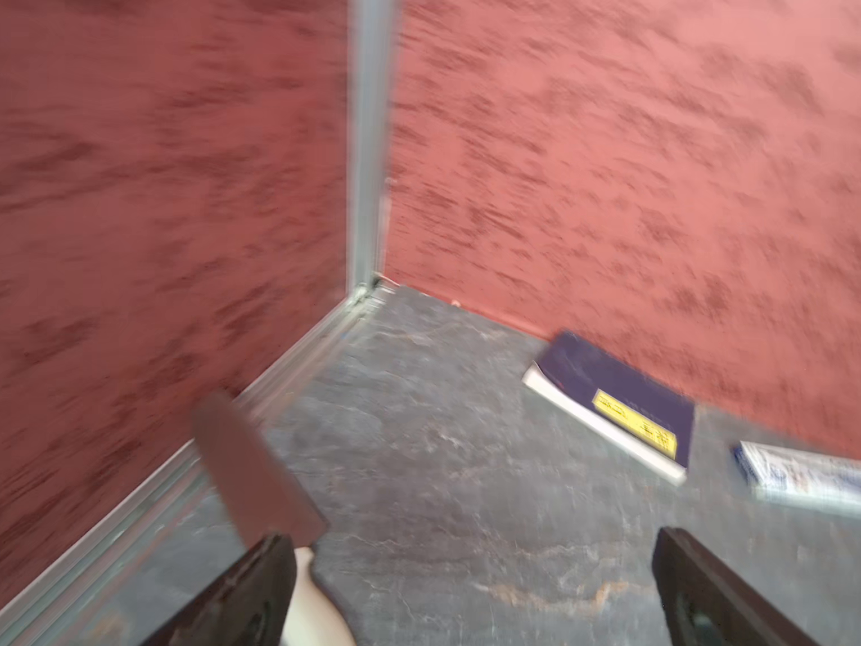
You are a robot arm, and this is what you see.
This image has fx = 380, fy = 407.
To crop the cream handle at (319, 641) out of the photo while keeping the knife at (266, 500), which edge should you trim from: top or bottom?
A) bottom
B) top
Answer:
A)
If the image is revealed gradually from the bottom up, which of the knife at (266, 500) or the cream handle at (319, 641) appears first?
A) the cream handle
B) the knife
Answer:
A)
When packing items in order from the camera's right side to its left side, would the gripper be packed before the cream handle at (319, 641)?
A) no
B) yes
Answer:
B)
